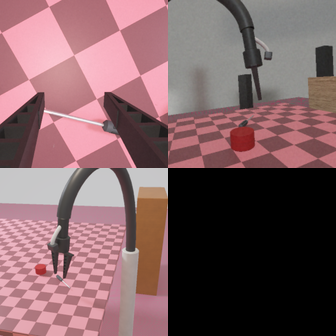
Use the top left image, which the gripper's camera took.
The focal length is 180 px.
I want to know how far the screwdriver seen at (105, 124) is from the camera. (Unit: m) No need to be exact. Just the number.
0.21

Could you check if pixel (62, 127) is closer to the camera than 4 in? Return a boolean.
False

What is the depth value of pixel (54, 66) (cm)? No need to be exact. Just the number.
20

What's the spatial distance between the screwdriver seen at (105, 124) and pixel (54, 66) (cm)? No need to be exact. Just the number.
9

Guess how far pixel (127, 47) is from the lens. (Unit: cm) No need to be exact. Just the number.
21

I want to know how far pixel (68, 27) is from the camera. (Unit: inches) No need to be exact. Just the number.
8

